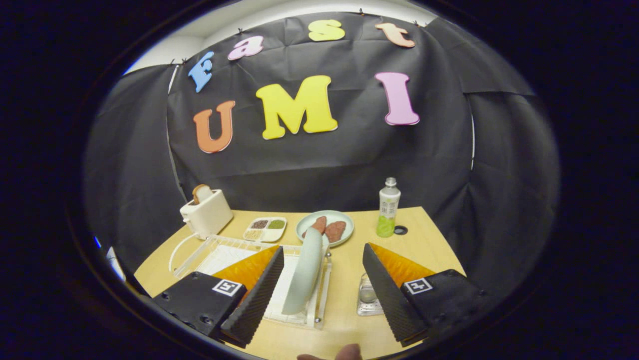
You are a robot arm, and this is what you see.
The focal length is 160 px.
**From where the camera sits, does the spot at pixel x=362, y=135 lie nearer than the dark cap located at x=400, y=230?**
No

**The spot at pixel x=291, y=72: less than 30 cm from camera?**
No

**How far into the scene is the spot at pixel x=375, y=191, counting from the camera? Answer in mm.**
732 mm

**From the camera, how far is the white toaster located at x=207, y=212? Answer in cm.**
49.5 cm

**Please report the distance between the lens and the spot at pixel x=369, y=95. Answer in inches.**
22.5 in

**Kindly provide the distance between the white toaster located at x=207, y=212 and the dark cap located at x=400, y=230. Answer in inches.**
28.1 in

